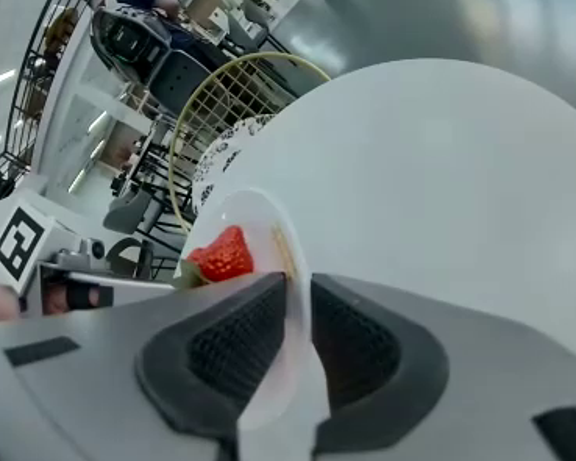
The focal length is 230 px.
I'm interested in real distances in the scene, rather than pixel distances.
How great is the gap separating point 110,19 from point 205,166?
3.417ft

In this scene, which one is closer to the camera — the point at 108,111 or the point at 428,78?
the point at 428,78

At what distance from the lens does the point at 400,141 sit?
158mm

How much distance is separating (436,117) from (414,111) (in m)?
0.021

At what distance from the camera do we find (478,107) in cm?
11.5

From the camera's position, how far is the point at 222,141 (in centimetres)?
62.8

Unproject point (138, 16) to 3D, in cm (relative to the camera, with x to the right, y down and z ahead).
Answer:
(-76.0, -97.0, 72.6)

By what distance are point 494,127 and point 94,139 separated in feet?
27.130

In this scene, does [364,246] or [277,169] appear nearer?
[364,246]

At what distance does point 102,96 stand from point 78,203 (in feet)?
12.711

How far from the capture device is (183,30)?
0.917m

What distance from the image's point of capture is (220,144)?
0.630 m

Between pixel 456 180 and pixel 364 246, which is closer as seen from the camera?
pixel 456 180

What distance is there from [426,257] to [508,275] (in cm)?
4.5

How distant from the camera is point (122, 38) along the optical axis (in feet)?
2.624

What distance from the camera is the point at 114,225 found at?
179.9cm

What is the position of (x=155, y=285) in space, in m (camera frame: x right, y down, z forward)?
(-0.112, 0.051, 0.195)

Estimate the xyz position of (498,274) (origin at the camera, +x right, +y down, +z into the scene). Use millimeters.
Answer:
(101, 28, 95)

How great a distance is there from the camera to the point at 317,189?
0.213 m

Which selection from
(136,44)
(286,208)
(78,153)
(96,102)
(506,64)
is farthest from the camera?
(78,153)

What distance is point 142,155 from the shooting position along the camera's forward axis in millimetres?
2099

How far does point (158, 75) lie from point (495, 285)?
1437mm

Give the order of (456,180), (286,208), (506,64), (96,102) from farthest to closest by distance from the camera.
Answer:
1. (96,102)
2. (506,64)
3. (286,208)
4. (456,180)
